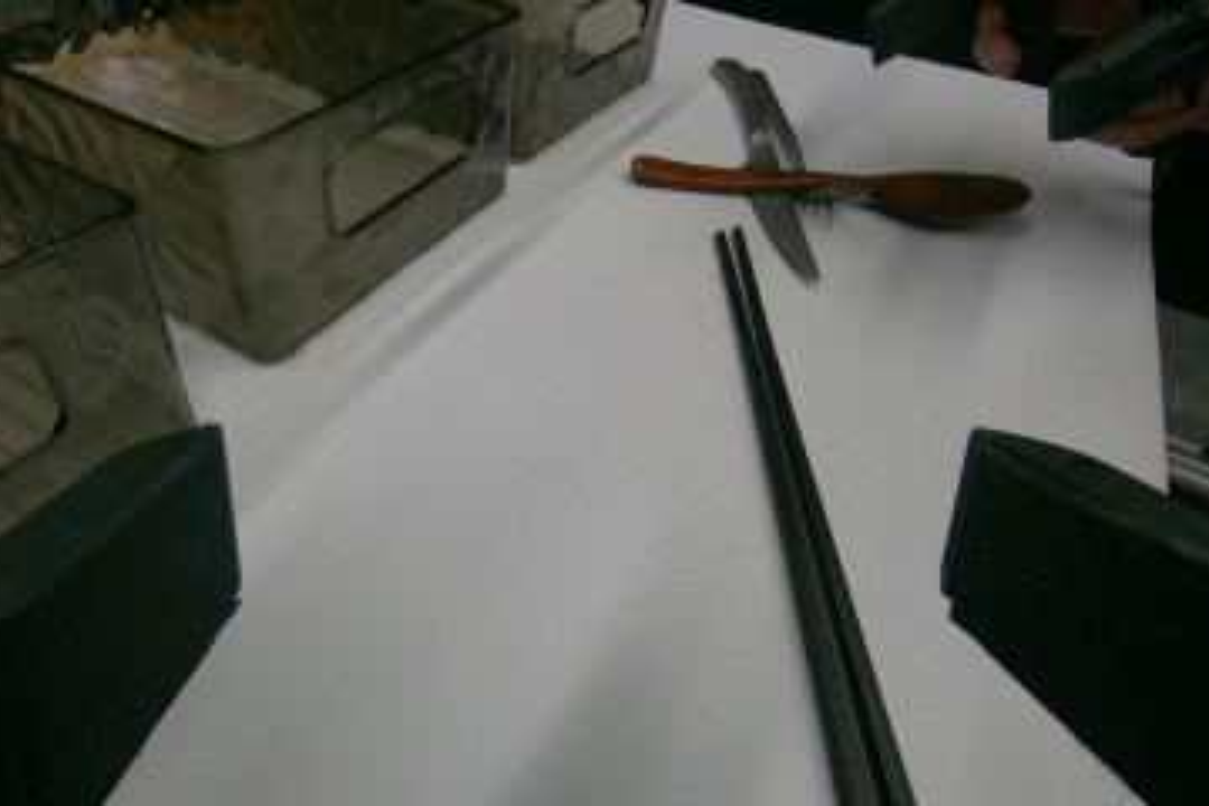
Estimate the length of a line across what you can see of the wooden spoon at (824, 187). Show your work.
Physical span ≈ 17.6 cm
Endpoints: (632, 168), (1020, 207)
Span in the image = √((1020 − 632)² + (207 − 168)²) = 390 px
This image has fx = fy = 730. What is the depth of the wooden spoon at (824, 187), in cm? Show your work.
Distance = focal length × physical span / span in the image = 730 × 17.6 / 390 = 32.9 cm
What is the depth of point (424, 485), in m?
0.21
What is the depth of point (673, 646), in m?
0.18
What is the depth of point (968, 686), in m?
0.18
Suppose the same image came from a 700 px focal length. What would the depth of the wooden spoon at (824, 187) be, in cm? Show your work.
Distance = focal length × physical span / span in the image = 700 × 17.6 / 390 = 31.6 cm
